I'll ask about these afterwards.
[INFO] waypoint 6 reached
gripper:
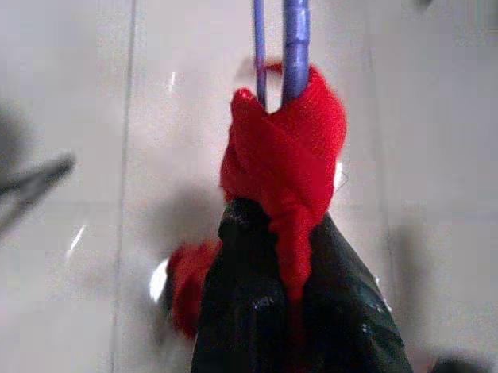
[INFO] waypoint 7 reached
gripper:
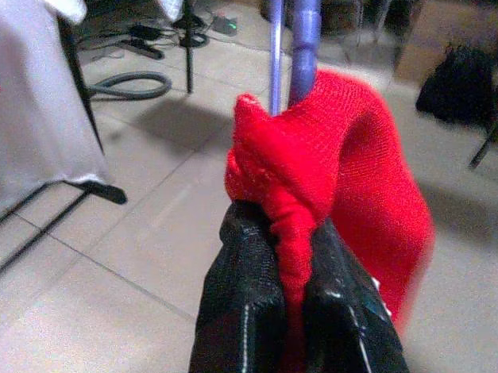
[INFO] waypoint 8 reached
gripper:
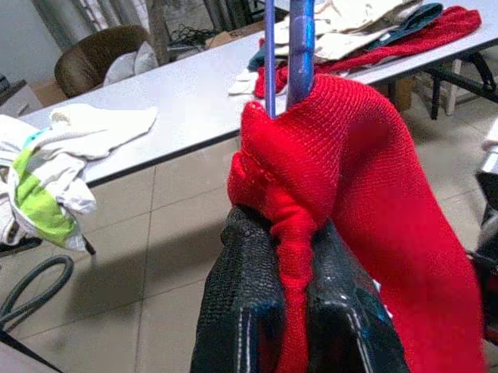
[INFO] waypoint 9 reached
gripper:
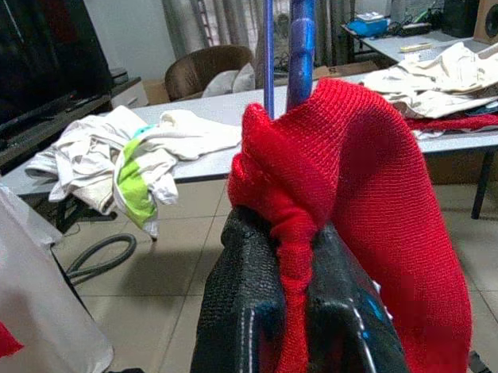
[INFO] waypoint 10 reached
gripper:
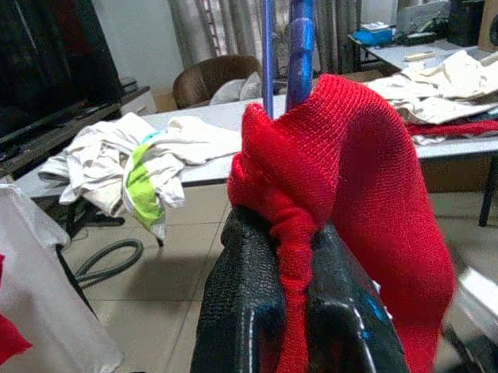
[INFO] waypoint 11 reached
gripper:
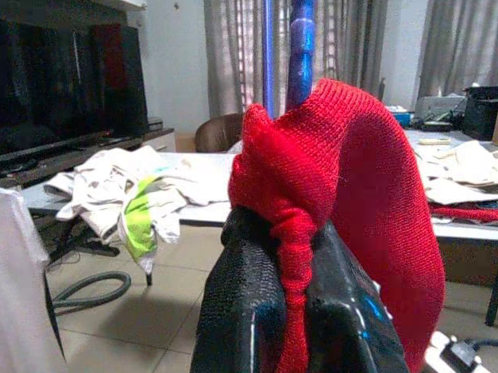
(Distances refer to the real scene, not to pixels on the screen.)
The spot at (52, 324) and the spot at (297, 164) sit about 123.5cm from each other.
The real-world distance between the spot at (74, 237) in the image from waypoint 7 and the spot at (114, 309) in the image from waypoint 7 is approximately 25.5cm.
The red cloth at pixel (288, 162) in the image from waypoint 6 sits 6.1cm from the camera.
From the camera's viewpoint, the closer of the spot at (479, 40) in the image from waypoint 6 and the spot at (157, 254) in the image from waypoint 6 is the spot at (157, 254) in the image from waypoint 6.
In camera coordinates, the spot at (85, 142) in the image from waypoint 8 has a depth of 74.0cm.
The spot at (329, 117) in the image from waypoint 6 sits 6.5cm from the camera.
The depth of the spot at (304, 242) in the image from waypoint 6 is 6.0cm.
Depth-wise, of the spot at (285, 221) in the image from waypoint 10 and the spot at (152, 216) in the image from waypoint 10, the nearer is the spot at (285, 221) in the image from waypoint 10.
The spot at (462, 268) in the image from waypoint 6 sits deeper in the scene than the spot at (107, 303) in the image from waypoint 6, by 17.7cm.
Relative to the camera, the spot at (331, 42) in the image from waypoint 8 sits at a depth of 74.1cm.
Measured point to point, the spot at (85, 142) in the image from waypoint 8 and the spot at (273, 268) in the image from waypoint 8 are 78.6cm apart.
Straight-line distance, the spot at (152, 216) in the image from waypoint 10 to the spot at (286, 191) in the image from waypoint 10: 76.1cm.
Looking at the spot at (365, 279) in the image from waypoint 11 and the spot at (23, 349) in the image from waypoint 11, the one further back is the spot at (23, 349) in the image from waypoint 11.
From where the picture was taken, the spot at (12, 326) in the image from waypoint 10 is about 72.2cm away.
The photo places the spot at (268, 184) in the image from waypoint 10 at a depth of 6.7cm.
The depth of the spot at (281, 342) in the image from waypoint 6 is 5.8cm.
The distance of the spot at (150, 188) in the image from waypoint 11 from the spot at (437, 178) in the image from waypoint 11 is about 72.9cm.
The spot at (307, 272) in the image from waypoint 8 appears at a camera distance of 6.2cm.
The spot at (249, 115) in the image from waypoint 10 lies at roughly 7.5cm from the camera.
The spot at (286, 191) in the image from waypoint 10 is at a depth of 6.5cm.
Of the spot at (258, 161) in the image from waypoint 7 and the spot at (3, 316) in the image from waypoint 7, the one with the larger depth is the spot at (3, 316) in the image from waypoint 7.
